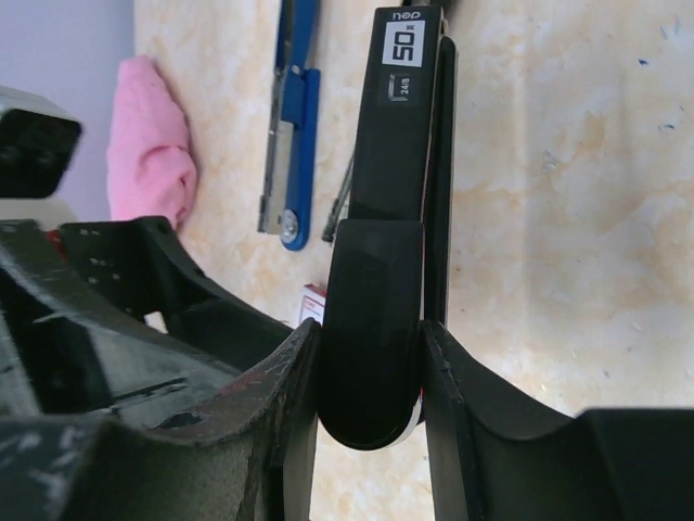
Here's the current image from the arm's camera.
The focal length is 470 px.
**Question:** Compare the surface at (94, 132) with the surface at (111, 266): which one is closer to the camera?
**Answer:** The surface at (111, 266) is nearer the lens.

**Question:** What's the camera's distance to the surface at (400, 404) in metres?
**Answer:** Close to 0.122 m.

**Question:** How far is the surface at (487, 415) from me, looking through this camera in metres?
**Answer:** 0.072 m or so.

